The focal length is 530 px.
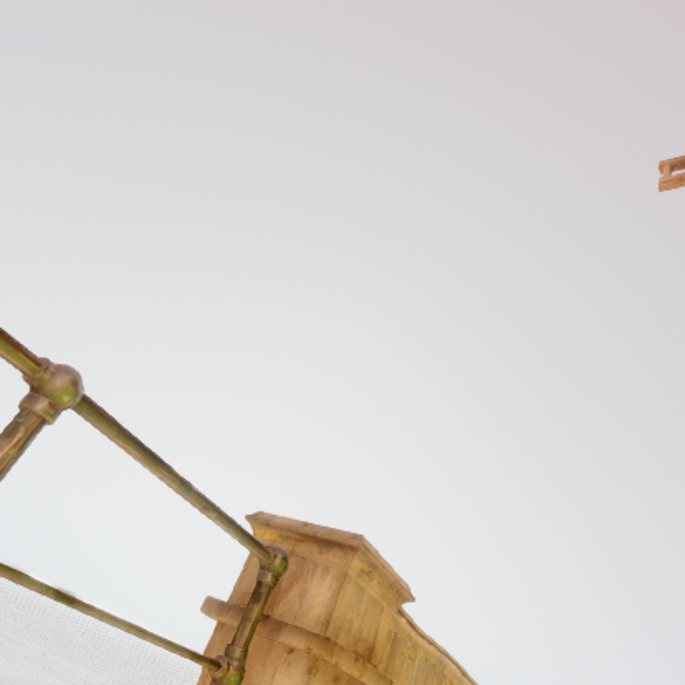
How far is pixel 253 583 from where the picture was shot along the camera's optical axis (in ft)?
6.93

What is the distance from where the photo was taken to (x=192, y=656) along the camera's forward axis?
5.29 ft

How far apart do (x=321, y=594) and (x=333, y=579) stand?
0.21 feet

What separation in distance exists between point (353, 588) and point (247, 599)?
41 centimetres

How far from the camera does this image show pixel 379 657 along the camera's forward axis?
2.23 meters

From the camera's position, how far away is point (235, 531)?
1744mm

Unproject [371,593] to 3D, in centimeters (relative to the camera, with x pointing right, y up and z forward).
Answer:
(13, -100, 214)

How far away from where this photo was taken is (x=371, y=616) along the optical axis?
2154 millimetres

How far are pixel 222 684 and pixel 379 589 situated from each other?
2.33 feet

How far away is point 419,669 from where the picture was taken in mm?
2854

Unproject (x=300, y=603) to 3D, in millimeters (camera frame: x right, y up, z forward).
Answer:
(-141, -948, 1982)

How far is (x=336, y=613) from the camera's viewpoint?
6.32 feet

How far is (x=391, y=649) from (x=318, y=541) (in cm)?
90

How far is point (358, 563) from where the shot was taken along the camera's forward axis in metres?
2.02

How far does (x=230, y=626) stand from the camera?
2.04 m

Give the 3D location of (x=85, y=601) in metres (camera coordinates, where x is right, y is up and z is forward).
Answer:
(-0.59, -0.60, 1.30)

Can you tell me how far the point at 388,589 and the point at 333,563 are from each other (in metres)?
0.37
